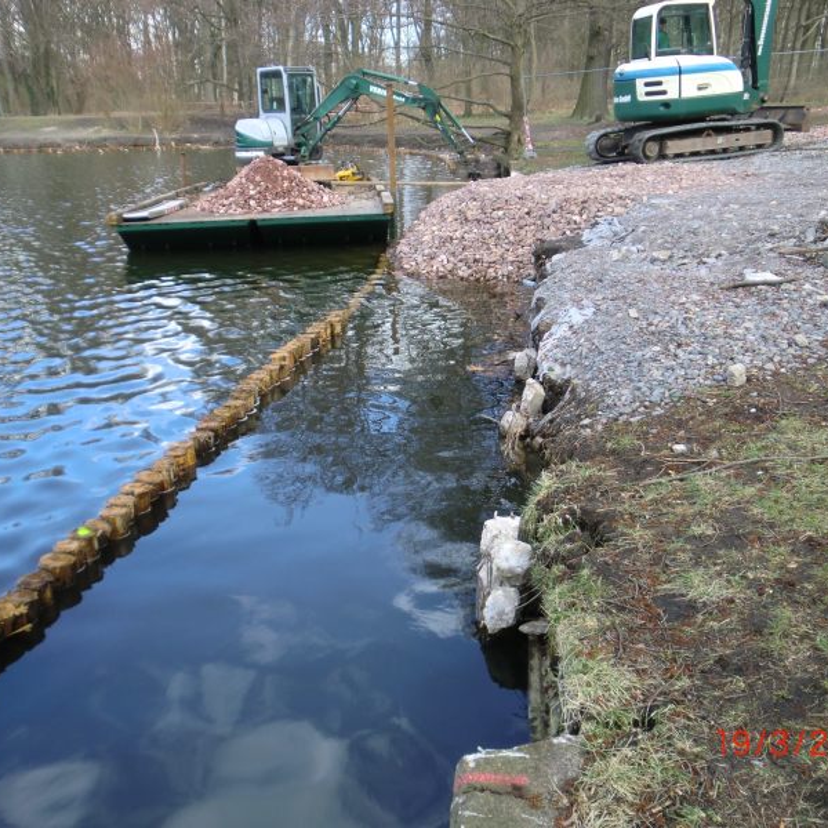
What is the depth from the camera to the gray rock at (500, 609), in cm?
325.0
